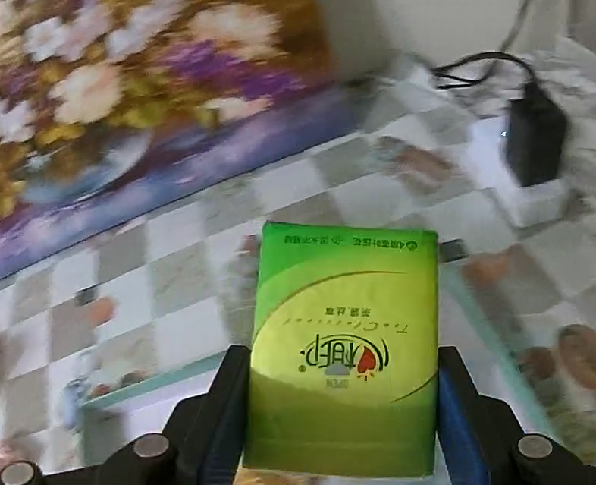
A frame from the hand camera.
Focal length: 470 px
The direct distance between the point at (47, 68) and the green tissue pack at (344, 345) works out to 16.7 inches.
The green tissue pack at (344, 345) appears at a camera distance of 4.2 inches.
In this image, the depth of the point at (327, 430) is roughly 3.9 inches.
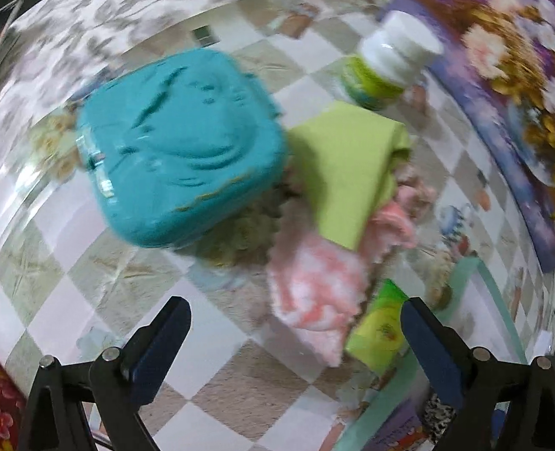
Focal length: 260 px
The direct distance between the point at (413, 31) and the checkered table at (232, 393) works out to 11.5 inches.
The point at (299, 153) appears at a camera distance of 6.3 inches.
In this image, the depth of the big teal case at (181, 160) is roughly 3.4 inches.
